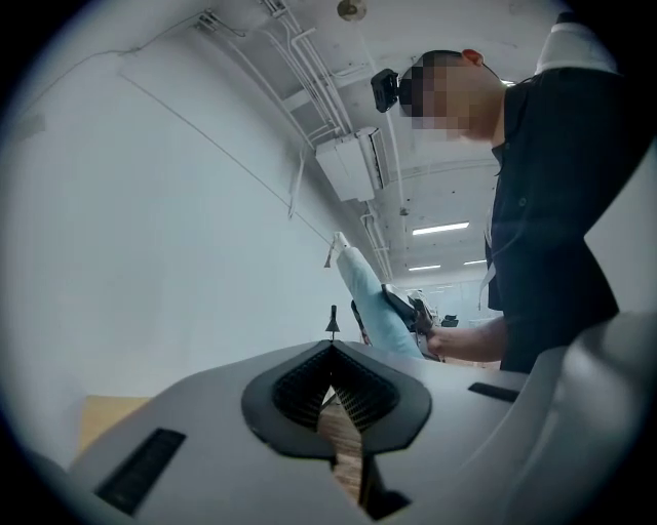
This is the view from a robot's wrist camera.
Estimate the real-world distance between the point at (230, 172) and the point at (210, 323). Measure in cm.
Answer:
They're about 94.3 cm apart.
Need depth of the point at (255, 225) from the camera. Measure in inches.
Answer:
Maybe 39.6 in.
